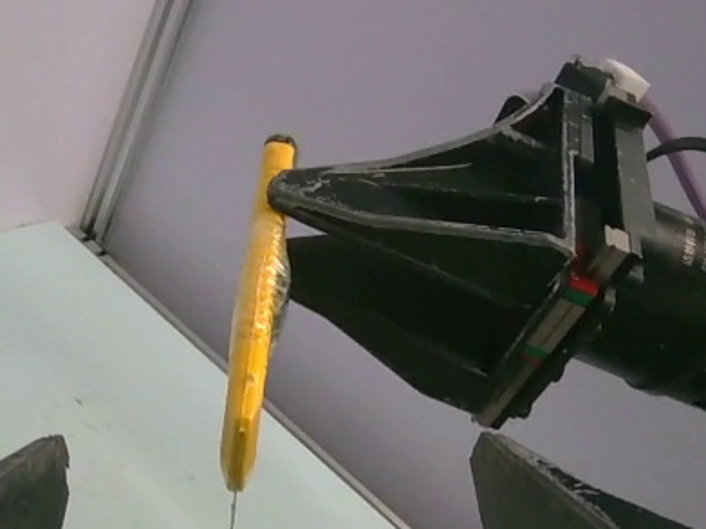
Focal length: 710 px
Say whether the yellow utility knife near (255, 334) is less than 0.01 meters from the pincer tips. Yes or no? -> No
